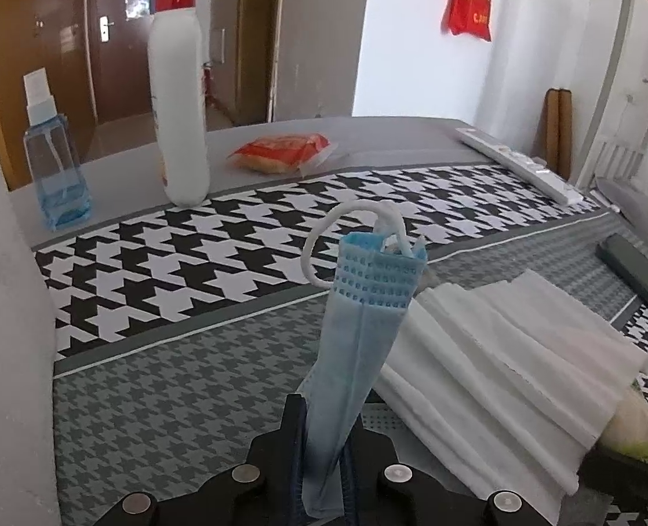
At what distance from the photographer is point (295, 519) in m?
0.063

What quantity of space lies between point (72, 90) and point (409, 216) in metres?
2.847

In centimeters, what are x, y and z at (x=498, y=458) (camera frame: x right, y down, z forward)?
(6.3, 6.7, 10.2)

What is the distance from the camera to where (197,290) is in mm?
187

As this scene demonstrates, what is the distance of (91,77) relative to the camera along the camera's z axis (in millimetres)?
2543

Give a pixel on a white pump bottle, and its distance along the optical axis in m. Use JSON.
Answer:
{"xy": [178, 106], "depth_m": 0.208}

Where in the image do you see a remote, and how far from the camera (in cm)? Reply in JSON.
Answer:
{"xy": [520, 164], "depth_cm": 37.3}

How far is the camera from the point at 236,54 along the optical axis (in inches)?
91.08

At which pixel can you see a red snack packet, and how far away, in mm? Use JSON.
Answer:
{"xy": [283, 150], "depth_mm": 295}

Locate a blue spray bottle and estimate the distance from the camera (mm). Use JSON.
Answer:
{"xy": [54, 164], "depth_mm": 203}

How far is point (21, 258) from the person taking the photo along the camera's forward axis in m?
0.127

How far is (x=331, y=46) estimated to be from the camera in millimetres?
1293

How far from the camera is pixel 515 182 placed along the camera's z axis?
371 mm

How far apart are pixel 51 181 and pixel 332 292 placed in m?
0.251

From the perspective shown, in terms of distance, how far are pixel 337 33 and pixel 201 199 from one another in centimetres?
132.1

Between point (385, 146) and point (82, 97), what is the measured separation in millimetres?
3069

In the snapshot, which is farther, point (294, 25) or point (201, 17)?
point (201, 17)

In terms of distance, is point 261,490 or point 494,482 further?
point 494,482

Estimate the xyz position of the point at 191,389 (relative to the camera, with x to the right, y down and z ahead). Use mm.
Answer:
(-58, 54, 140)

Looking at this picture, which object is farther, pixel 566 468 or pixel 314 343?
pixel 314 343

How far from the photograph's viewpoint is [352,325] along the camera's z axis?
8.1 cm

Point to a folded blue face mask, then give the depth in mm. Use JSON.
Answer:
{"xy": [364, 338], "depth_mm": 81}
